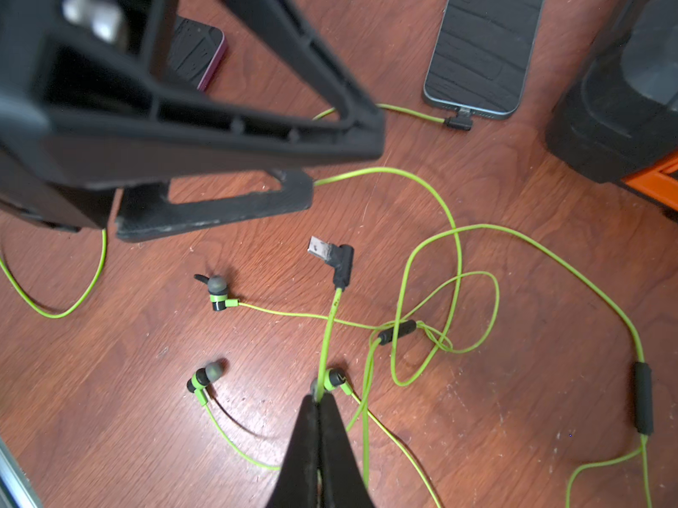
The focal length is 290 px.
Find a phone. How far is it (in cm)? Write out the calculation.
Position in the image: (482, 51)
Endpoints: (437, 41), (528, 62)
Apparent size = sqrt((528 - 437)**2 + (62 - 41)**2) = 93 px
Physical size ~ 6.9 cm
Depth = focal length * physical size / apparent size = 290 * 6.9 / 93 = 21.5 cm
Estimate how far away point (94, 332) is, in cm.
21.6
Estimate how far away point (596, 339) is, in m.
0.178
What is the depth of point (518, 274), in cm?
19.1
